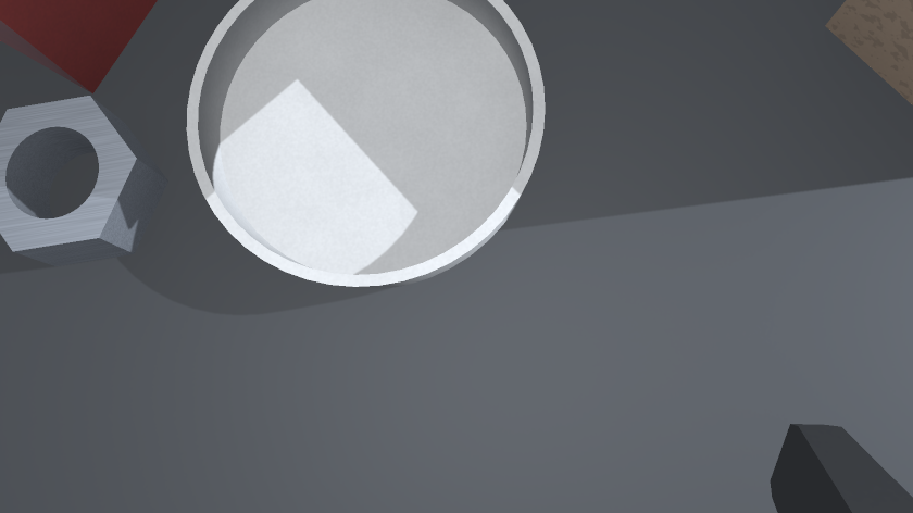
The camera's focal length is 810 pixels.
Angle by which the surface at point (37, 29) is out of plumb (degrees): 0
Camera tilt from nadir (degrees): 12
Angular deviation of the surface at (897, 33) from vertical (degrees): 0
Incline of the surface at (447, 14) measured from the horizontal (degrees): 0
